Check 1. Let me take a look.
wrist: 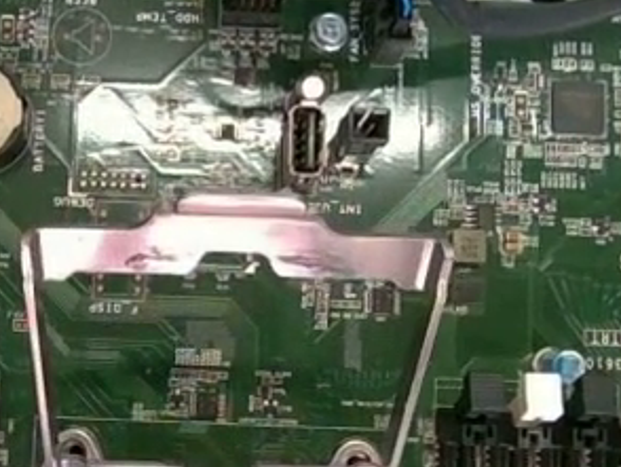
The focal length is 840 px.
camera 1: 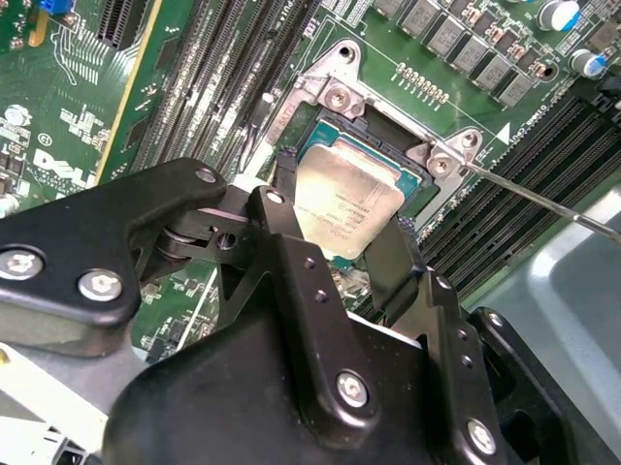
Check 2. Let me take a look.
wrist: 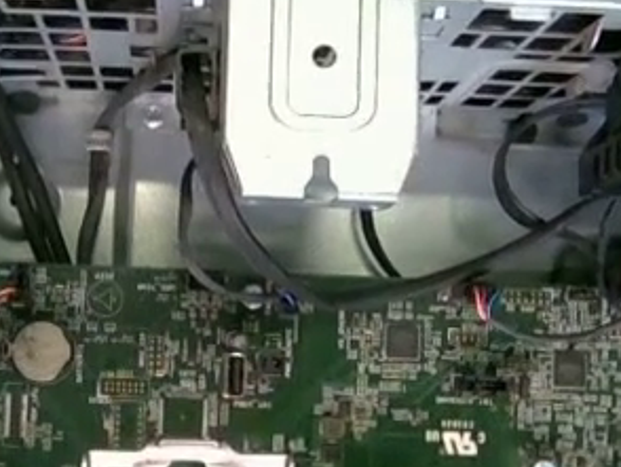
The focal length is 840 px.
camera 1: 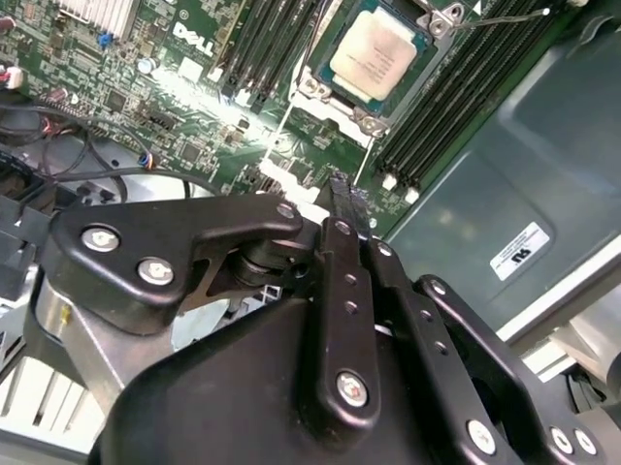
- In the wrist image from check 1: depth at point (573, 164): 185 mm.
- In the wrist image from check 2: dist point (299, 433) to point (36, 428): 89 mm.
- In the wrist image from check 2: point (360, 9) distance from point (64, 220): 135 mm.
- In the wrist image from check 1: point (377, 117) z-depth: 170 mm.
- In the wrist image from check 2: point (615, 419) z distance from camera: 302 mm.
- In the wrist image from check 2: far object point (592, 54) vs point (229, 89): Point (592, 54).
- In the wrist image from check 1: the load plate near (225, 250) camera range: 166 mm.
